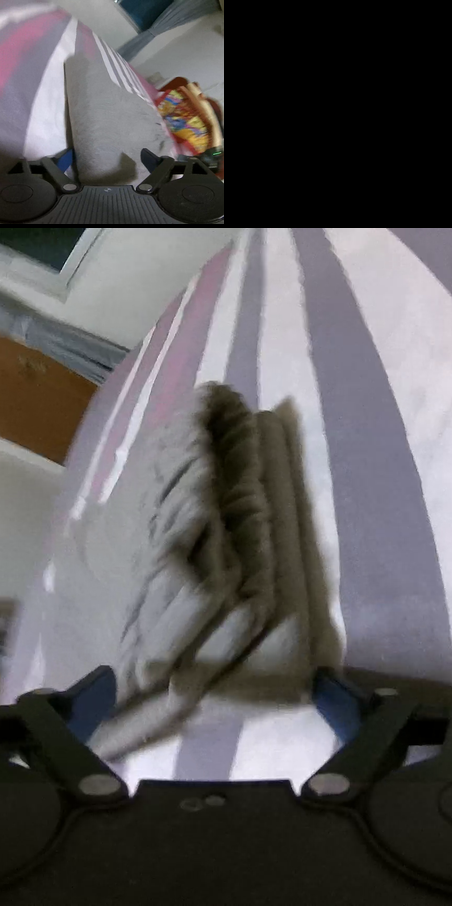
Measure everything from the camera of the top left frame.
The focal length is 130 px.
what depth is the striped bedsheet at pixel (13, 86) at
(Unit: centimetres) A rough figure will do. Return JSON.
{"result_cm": 11}
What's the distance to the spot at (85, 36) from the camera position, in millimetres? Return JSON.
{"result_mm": 513}
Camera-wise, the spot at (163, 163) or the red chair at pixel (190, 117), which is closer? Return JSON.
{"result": "spot at (163, 163)"}
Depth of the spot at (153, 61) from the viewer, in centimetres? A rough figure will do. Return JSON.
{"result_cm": 191}
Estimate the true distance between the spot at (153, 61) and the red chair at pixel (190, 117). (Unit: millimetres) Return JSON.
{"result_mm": 1445}
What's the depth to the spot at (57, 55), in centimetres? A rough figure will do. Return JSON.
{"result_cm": 22}
